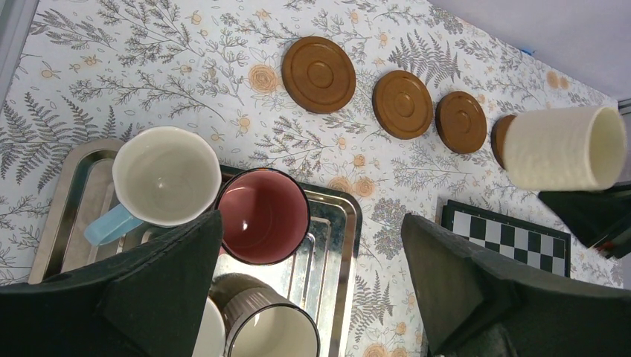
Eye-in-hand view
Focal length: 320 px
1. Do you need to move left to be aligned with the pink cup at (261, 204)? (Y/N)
Y
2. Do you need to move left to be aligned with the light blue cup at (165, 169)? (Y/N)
Y
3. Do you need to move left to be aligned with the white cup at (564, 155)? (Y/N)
N
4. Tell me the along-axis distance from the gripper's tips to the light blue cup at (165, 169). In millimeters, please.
147
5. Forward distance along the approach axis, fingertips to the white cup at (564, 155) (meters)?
0.157
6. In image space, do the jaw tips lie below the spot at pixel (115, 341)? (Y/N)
N
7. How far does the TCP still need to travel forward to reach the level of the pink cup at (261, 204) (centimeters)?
15.5
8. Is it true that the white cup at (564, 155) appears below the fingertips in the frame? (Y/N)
N
